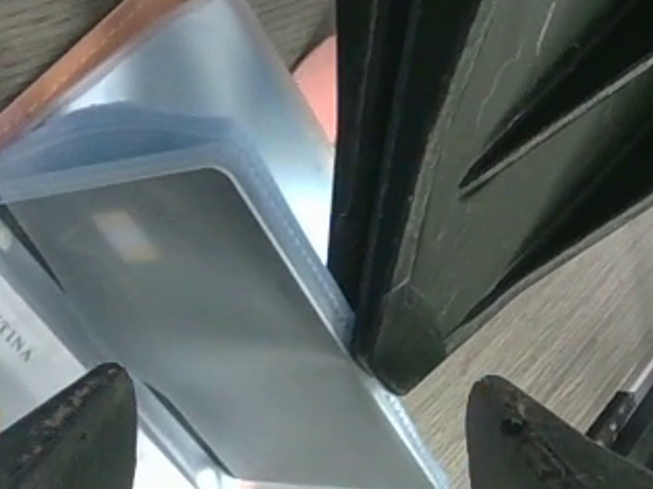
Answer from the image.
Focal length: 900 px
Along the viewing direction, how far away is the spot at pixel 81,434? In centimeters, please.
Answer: 11.3 centimeters, roughly.
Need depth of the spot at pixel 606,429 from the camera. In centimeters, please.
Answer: The spot at pixel 606,429 sits about 37.1 centimeters away.
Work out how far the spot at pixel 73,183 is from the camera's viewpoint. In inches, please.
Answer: Estimated at 5.4 inches.
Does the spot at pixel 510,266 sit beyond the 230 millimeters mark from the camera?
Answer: no
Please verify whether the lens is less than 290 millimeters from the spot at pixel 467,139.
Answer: yes
